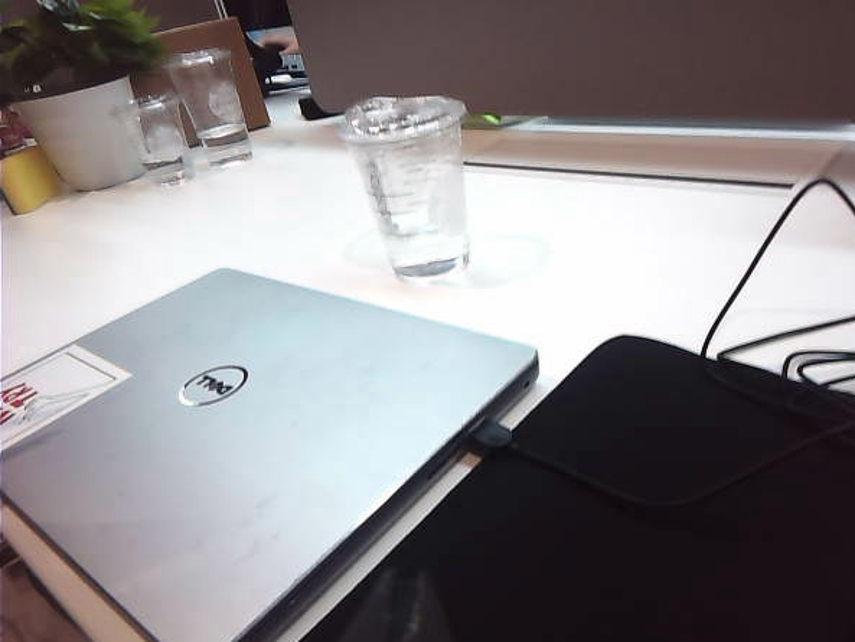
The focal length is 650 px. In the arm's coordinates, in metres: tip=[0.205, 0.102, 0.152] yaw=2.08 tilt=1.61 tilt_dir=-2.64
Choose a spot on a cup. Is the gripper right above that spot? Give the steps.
Cup: at (405, 140)
Going straight down, the gripper lands: below the image
Offset right in the image ≈ -0.043 m
Offset up in the image ≈ 0.391 m
Image right, in the arm's axes = (cos(yaw), sin(yaw)) = (cos(2.08), sin(2.08)) = (-0.487, 0.873)
Image up, in the arm's axes = (-sin(yaw), cos(yaw)) = (-0.873, -0.487)
Move = offset right · image right + offset up · image up = -0.043 · (-0.487, 0.873) + 0.391 · (-0.873, -0.487) = (-0.320, -0.228) m
Goal = tip + move = (0.205, 0.102) + (-0.320, -0.228) = (-0.115, -0.126) m
Distance to move = √((-0.320)² + (-0.228)²) = 0.393 m
Lined up (within 0.02 m)? 0.393 ≥ 0.02, so no
